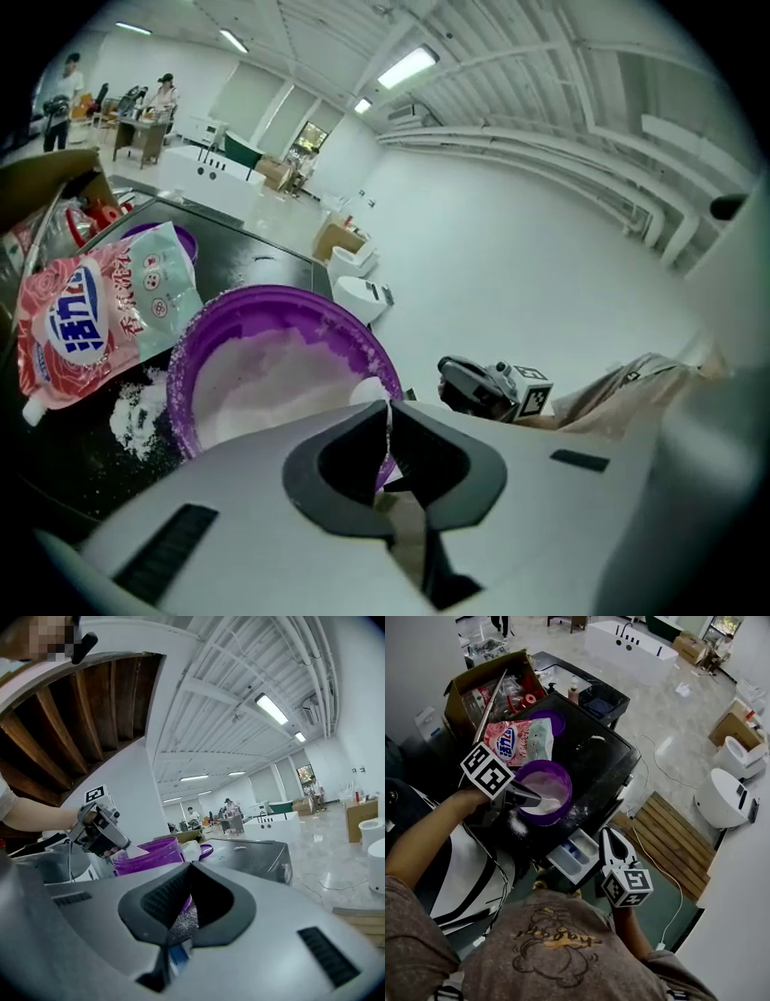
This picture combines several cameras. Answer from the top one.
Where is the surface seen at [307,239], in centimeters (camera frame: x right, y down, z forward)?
(-133.5, -124.9, 291.2)

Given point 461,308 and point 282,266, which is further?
point 461,308

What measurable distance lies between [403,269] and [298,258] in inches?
72.96

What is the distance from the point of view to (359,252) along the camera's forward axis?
106.74 inches

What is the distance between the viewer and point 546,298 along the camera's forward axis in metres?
1.03

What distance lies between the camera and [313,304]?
0.16 meters

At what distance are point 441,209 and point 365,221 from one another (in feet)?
6.19

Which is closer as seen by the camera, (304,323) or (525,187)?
(304,323)

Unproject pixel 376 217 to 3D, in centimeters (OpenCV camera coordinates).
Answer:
(-14.8, -177.1, 317.4)

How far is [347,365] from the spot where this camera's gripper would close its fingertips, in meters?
0.07

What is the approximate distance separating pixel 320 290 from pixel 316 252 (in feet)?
8.41

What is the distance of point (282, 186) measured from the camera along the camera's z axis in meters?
3.49

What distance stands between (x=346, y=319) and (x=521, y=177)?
2235 mm

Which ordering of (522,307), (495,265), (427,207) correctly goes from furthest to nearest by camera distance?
(427,207), (495,265), (522,307)

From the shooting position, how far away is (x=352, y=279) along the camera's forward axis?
82.13 inches

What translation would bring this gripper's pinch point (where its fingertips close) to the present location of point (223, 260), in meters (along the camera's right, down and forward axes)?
(-0.336, -0.159, 0.186)

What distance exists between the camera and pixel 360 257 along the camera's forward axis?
2.64 m

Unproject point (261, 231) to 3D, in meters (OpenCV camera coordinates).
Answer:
(-1.779, -1.166, 2.229)

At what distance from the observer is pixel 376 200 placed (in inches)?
134.60

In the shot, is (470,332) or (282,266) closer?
(282,266)

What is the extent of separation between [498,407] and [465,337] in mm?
1302

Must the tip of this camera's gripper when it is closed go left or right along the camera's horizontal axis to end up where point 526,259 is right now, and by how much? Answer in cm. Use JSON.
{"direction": "right", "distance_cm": 111.3}

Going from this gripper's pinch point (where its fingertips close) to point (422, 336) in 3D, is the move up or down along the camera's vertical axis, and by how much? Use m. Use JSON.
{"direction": "down", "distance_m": 0.192}

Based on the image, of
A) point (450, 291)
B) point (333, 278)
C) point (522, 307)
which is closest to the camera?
point (522, 307)

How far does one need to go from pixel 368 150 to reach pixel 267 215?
3.25 meters

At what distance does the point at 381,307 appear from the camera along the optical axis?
83.89 inches

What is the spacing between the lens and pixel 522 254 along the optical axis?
121.5 centimetres
